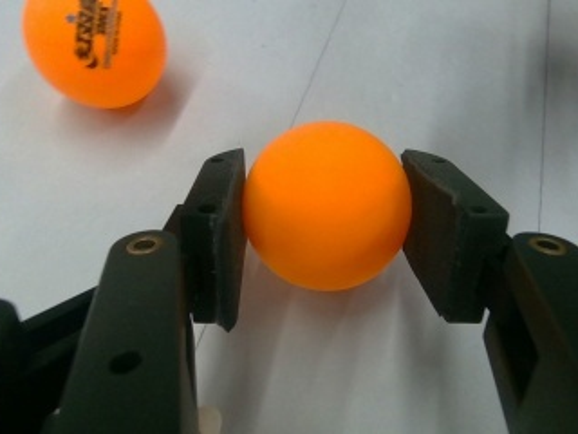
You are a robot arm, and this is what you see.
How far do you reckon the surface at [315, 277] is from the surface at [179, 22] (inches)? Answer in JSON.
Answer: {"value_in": 5.3}
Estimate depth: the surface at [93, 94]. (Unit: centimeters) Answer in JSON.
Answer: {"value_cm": 11.8}
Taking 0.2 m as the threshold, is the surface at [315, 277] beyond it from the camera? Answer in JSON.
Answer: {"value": false}
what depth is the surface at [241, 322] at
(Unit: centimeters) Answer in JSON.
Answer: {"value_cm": 11.0}
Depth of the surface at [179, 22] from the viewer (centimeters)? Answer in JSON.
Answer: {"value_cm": 16.2}
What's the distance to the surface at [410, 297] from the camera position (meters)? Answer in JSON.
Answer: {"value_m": 0.117}
